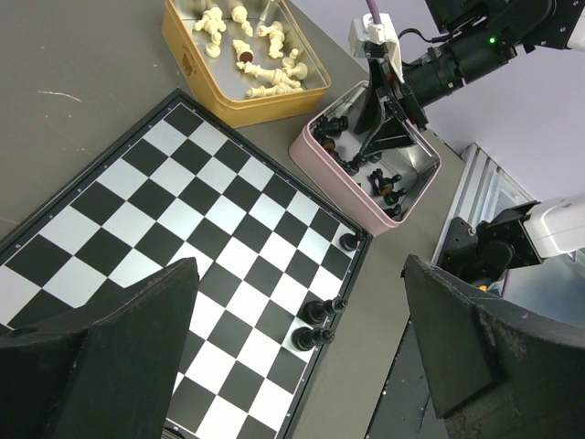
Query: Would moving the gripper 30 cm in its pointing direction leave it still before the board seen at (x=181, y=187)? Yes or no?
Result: No
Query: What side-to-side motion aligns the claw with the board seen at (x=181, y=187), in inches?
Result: Left: 5.1 in
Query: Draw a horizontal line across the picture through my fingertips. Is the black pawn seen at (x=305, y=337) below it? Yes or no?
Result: Yes
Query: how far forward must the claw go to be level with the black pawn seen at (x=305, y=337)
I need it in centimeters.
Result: 6.6 cm
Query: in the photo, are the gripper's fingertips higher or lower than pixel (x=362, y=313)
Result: Higher
